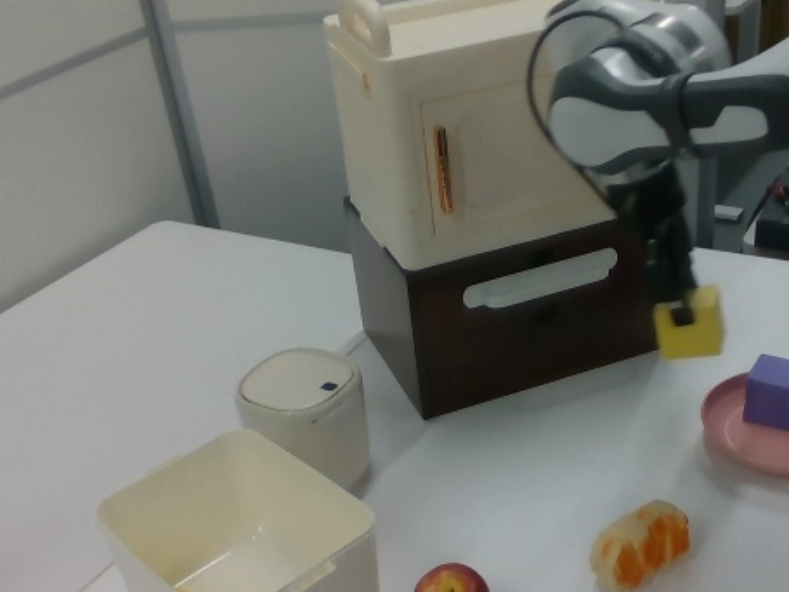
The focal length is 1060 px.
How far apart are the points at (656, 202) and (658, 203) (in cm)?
0.3
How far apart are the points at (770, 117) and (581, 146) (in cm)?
17.9
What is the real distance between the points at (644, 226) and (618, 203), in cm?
3.5
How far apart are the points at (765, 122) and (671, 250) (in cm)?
31.7
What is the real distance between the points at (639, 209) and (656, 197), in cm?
2.1
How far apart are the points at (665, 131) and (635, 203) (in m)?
0.215
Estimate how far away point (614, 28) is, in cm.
96.2
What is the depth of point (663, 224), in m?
1.084
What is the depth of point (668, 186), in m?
1.056
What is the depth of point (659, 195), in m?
1.055
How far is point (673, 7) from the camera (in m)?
0.940
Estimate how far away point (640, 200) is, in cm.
105.8
